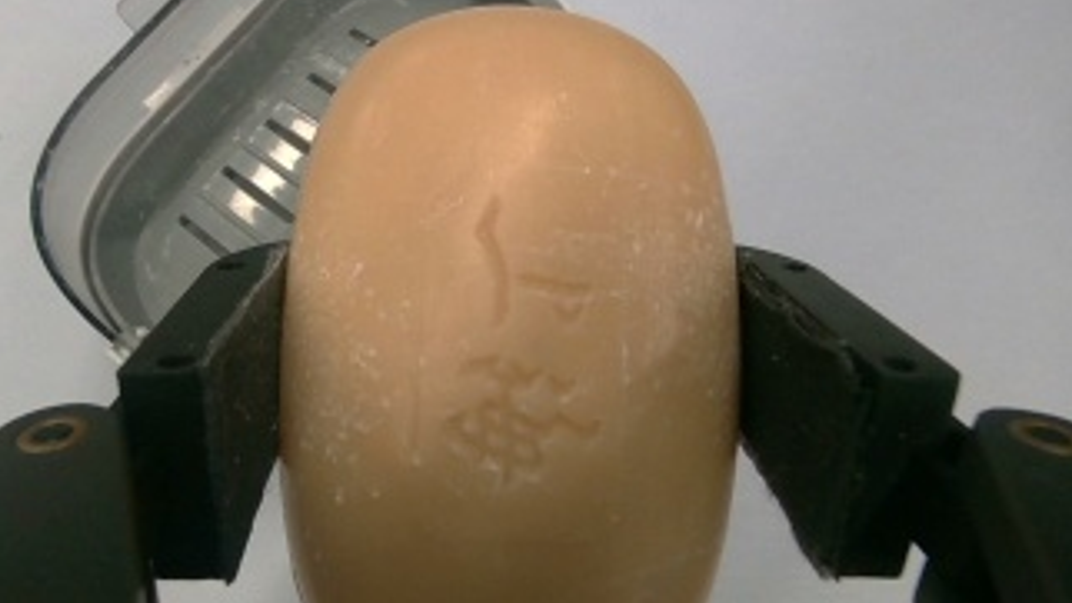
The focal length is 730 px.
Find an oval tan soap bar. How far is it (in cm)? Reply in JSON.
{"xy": [511, 314], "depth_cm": 8.1}
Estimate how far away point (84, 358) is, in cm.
20.1
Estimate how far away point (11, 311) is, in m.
0.202
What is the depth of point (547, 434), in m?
0.080
